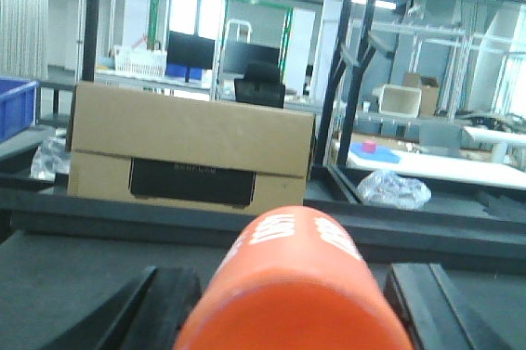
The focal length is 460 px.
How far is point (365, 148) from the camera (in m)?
2.27
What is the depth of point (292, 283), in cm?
8.2
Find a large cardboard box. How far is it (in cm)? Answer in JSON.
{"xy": [148, 148], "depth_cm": 87.2}
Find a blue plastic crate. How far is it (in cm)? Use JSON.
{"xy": [18, 92], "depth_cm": 145.2}
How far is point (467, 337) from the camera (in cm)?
8.1
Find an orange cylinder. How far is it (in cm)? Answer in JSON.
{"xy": [292, 328], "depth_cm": 8.1}
